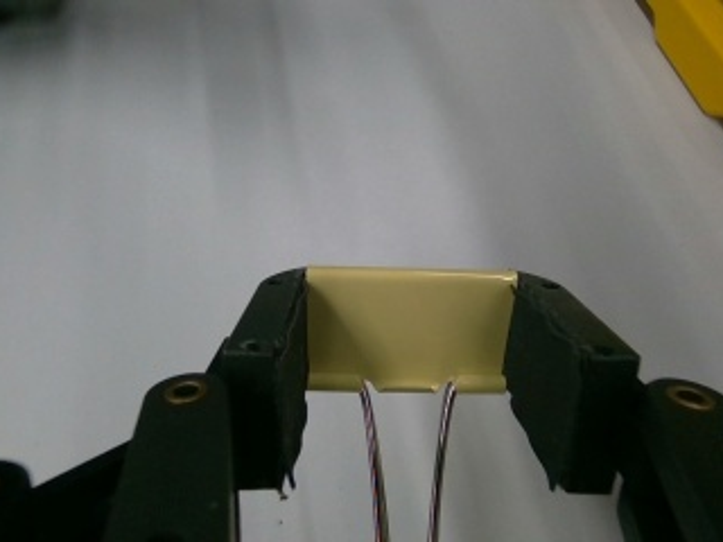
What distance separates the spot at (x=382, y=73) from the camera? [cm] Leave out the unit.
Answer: 24.5
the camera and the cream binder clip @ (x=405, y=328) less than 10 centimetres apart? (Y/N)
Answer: Y.
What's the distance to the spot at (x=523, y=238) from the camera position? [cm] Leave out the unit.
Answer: 19.9
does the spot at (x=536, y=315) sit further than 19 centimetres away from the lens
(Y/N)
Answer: N.
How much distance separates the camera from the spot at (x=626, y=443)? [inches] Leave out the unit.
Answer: 2.7
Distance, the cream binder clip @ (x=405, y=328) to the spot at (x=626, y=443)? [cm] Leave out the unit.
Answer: 3.6
